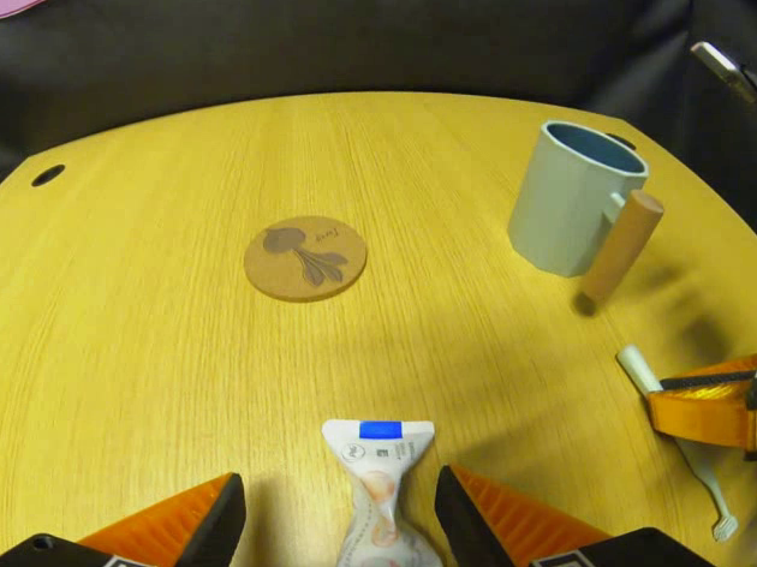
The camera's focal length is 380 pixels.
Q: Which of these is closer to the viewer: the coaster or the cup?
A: The cup
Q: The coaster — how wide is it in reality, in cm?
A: 8.4 centimeters
